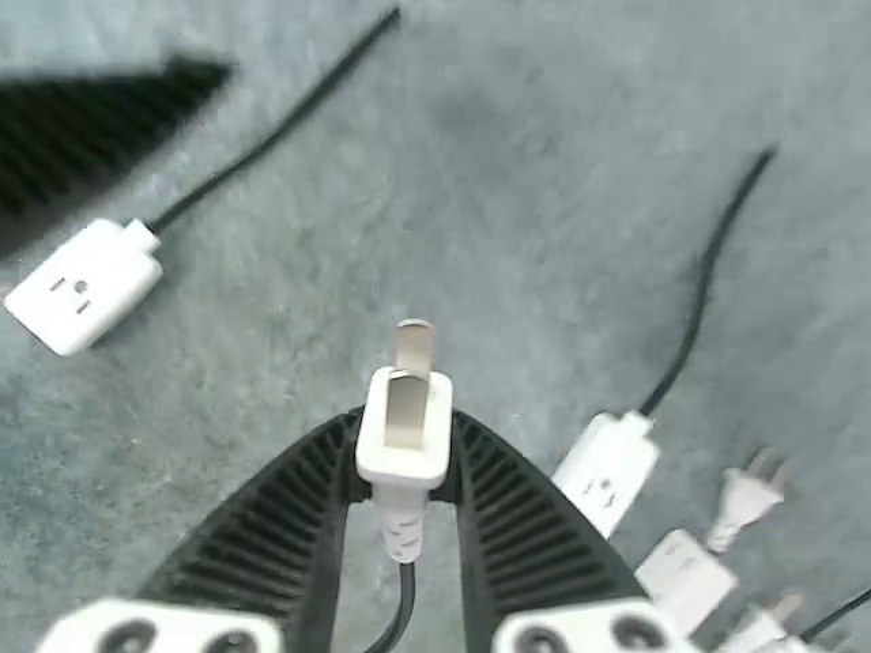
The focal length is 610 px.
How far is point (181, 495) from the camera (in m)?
0.264
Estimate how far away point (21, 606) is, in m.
0.261
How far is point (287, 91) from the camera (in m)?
0.250
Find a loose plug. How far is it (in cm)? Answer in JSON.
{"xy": [746, 498], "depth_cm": 28.2}
